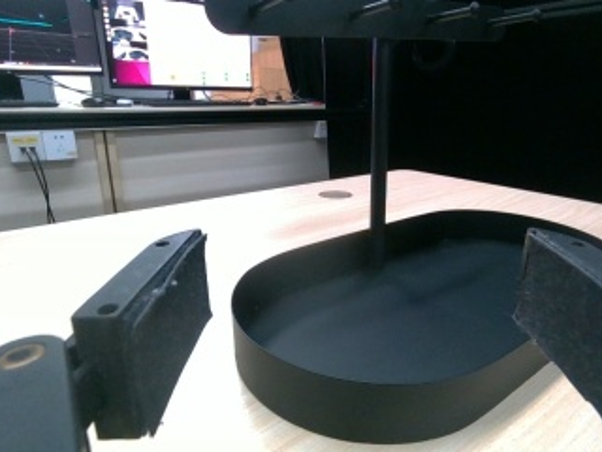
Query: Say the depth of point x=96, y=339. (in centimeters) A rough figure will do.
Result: about 6 cm
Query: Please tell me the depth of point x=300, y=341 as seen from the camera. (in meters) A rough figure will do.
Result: about 0.23 m
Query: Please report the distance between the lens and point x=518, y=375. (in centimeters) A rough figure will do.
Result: about 19 cm
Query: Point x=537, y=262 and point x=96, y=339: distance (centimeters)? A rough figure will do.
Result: about 9 cm
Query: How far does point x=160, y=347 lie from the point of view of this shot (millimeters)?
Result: about 75 mm
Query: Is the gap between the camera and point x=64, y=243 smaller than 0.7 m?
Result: yes
